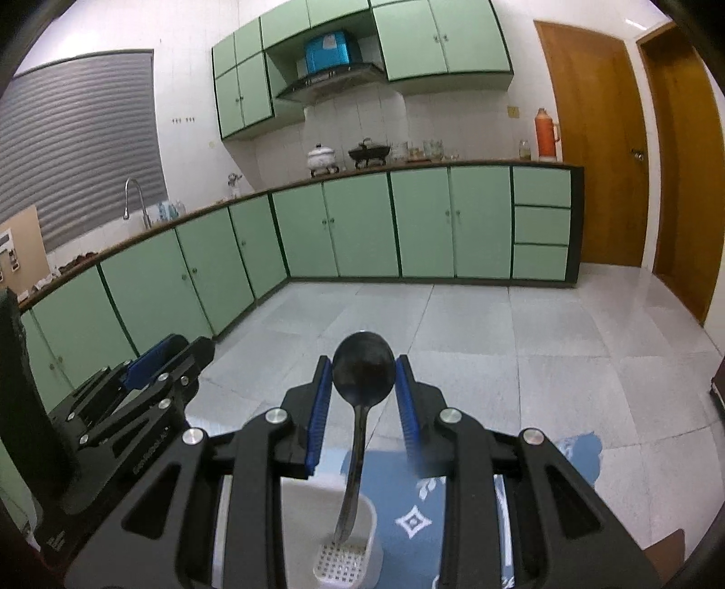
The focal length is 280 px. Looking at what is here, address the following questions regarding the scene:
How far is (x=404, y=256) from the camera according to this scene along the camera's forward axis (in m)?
1.77

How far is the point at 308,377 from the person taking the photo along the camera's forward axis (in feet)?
3.83

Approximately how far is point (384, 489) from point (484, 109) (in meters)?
2.19

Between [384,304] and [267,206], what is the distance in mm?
1133

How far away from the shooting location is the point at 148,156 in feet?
4.41

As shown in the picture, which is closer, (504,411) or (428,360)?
(504,411)

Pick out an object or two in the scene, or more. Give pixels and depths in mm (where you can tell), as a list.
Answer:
- white plastic holder (346,538)
- dark metal spoon (360,384): 112 mm

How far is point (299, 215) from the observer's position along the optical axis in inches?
75.29

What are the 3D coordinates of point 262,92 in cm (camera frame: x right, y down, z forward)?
(-78.3, -156.9, 160.6)

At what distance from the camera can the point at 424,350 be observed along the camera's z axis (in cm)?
120.6

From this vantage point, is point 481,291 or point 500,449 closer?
point 500,449

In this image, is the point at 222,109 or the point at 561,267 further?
the point at 222,109

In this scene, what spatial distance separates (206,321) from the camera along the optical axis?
143.1 cm

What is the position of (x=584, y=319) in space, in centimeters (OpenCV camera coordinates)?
(117.8, 12.2, 113.5)

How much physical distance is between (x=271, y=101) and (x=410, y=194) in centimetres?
131.5

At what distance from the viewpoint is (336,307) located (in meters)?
1.71

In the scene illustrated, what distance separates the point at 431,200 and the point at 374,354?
1581mm

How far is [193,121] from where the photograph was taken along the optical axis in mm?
1620
